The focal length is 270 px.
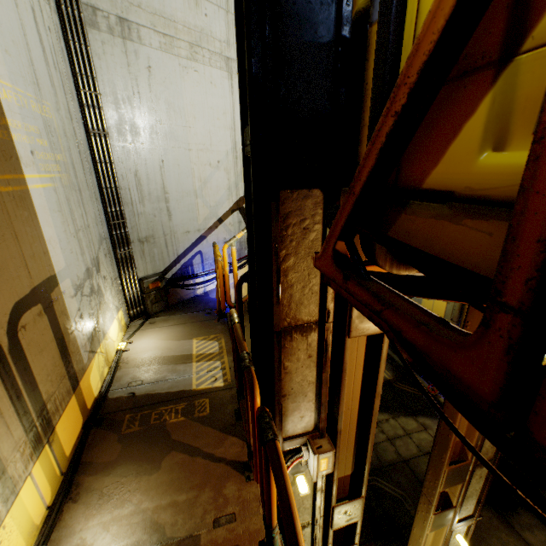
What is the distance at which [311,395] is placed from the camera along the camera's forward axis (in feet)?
9.28

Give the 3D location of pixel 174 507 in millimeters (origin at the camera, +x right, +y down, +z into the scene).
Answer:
(-885, 2104, 2453)

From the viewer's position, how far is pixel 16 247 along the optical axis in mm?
2443

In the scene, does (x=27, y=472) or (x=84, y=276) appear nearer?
(x=27, y=472)

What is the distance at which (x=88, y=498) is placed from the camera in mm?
2531

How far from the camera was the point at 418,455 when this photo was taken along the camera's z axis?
8.95 meters

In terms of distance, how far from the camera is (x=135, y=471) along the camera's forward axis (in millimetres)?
2756

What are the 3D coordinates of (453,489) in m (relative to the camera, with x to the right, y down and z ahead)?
(2.84, 3.40, 4.29)

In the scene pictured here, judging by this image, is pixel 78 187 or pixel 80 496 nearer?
pixel 80 496

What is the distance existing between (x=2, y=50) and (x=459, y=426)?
21.5ft

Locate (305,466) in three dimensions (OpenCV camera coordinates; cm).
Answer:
(38, 225, 318)

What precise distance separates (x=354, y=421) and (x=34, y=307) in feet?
11.9

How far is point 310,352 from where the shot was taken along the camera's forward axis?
263 cm

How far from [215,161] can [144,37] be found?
7.77ft

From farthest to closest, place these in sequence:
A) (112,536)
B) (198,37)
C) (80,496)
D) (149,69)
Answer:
(198,37) → (149,69) → (80,496) → (112,536)

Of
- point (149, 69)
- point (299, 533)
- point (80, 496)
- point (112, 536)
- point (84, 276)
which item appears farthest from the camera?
point (149, 69)

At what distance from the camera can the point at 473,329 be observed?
320cm

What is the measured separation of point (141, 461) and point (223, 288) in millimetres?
2824

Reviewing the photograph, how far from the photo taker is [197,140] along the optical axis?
5.87 meters

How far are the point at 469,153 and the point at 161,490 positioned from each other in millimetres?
3424

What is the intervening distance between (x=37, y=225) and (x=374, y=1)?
3.34 m

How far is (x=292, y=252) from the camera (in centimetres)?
223

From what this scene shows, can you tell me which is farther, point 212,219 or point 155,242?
point 212,219
